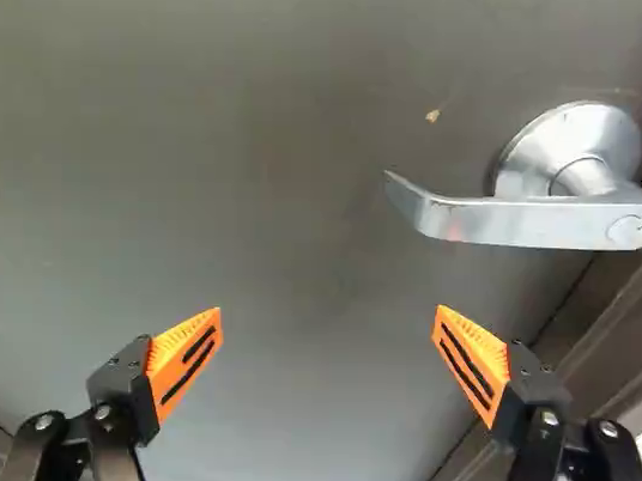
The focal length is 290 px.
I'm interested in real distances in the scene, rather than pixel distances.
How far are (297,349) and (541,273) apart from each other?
0.837 feet

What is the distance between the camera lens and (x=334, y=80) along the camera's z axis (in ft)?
0.579

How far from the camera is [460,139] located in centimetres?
18.8

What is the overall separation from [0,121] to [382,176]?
28.4 centimetres

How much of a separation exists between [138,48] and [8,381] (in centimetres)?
60.9

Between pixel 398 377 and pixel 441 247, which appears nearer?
pixel 441 247

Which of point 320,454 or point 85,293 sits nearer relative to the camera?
point 85,293

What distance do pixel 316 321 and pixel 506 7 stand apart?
10.85 inches

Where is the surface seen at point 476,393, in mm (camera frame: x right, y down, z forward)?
(74, 73, 133)

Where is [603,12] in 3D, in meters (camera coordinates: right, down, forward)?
(0.149, -0.121, 0.147)

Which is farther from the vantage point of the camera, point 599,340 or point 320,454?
point 320,454

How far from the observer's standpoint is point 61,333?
35.4cm

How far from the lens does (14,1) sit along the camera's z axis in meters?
0.165

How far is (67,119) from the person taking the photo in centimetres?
20.2

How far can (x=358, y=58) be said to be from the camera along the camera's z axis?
169 millimetres

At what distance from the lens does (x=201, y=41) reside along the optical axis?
17.1 centimetres

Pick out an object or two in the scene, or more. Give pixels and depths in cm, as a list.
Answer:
- lever handle [526, 221]: 14.1 cm

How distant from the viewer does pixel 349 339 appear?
1.025 ft
